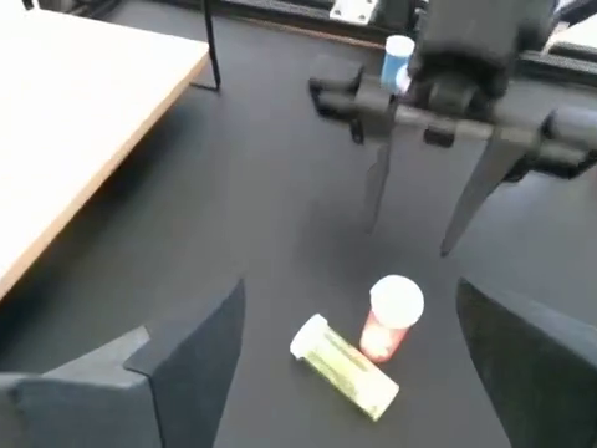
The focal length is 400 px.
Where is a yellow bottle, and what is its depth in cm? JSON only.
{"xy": [345, 364], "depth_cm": 23.2}
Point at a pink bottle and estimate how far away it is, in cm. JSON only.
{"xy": [391, 317], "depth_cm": 20.5}
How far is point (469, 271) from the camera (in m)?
0.296
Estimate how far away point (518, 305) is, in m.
0.083
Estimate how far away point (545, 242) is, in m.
0.321
